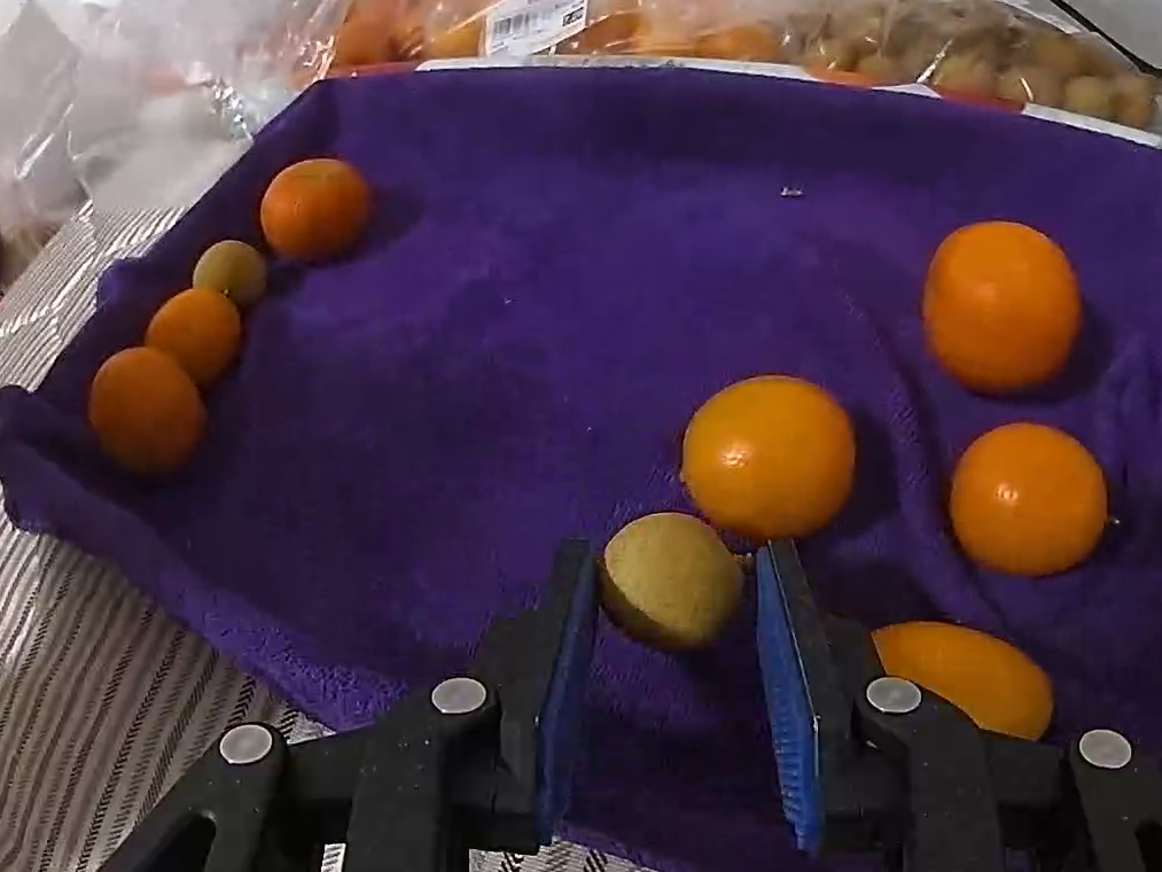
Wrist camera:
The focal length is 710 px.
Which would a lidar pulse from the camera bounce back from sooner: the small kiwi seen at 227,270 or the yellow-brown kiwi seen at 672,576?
The yellow-brown kiwi.
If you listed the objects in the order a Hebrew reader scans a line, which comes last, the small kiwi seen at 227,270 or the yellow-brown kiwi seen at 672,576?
The small kiwi.
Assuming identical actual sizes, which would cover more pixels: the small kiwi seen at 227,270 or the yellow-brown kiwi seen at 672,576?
The yellow-brown kiwi.
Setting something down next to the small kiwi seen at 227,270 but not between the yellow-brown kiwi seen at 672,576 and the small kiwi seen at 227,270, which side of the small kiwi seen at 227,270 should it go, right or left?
Left.
